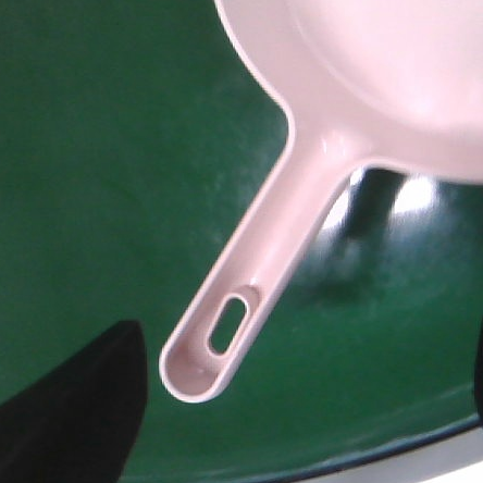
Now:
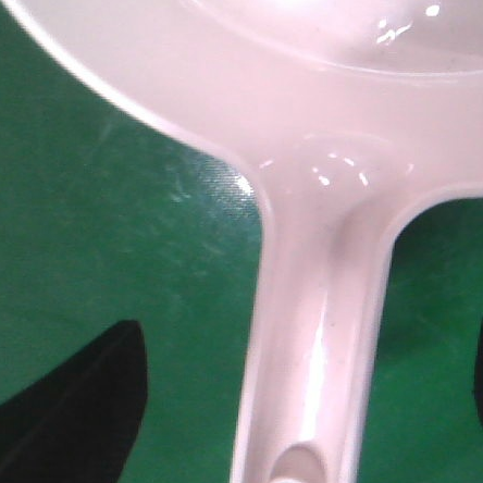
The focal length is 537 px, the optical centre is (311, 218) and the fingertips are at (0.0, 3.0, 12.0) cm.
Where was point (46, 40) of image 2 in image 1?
[220, 8]
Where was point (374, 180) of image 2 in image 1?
[348, 153]
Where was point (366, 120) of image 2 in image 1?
[364, 123]
